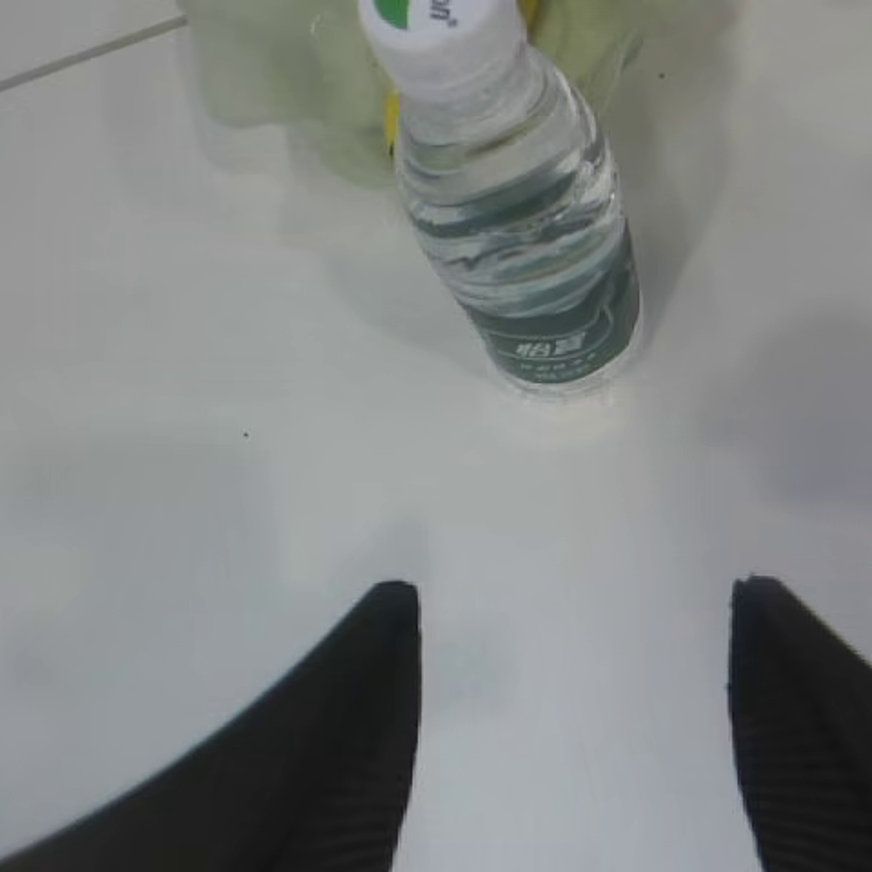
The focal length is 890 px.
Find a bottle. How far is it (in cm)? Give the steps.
Pixel: (509, 186)
Endpoints: (407, 210), (613, 165)
Size in pixels = sqrt((613 - 407)^2 + (210 - 165)^2) = 211 px
Real size ≈ 5.7 cm
Distance = focal length * real size / size in pixels = 890 * 5.7 / 211 = 24.0 cm
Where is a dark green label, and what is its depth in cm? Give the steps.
Pixel: (562, 346)
Endpoints: (495, 358), (637, 289)
Size in pixels = sqrt((637 - 495)^2 + (358 - 289)^2) = 158 px
Real size ≈ 5.3 cm
Distance = focal length * real size / size in pixels = 890 * 5.3 / 158 = 29.9 cm
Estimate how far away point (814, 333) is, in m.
0.332
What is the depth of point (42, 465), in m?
0.370
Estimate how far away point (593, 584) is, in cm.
31.3
